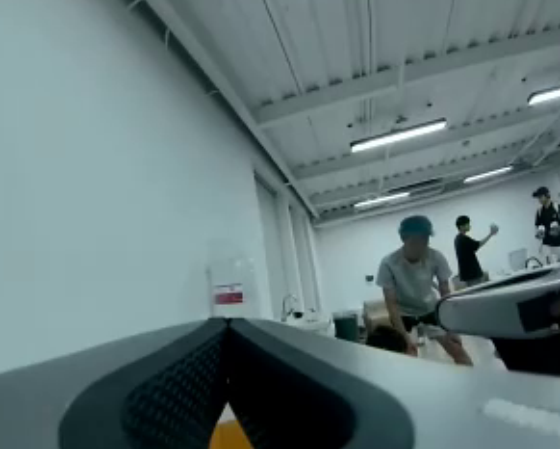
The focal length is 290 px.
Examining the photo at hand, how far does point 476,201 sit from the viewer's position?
17.530 feet

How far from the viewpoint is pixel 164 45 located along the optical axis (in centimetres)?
153.9

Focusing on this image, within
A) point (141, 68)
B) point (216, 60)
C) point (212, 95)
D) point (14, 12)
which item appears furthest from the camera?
point (212, 95)

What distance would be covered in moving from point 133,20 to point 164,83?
41.6 centimetres

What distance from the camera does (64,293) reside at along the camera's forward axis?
27.85 inches

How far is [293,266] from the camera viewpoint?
393.9 centimetres

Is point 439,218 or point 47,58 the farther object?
point 439,218

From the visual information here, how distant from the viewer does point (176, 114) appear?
156.3 cm

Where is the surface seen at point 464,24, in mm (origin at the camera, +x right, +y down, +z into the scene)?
(1646, -1604, 1982)

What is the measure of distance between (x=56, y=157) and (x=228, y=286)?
1033 mm

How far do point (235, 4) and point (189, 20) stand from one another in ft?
1.057

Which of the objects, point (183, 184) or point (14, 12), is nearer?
point (14, 12)

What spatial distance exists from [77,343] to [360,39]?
2.585m

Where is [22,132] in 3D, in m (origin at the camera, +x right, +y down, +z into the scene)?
(-0.748, -0.256, 0.614)

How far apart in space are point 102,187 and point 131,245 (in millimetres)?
254

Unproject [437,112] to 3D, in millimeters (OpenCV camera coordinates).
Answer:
(2029, -1335, 3378)

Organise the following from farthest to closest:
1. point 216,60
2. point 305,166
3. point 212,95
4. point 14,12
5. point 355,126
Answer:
point 305,166 > point 355,126 > point 212,95 > point 216,60 > point 14,12

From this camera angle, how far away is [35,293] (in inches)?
24.21

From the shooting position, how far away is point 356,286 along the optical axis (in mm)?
5594

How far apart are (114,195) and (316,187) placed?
4.172 meters

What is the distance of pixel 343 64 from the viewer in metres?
2.303

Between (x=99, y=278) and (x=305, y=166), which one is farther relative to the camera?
(x=305, y=166)

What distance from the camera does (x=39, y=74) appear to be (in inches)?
26.42
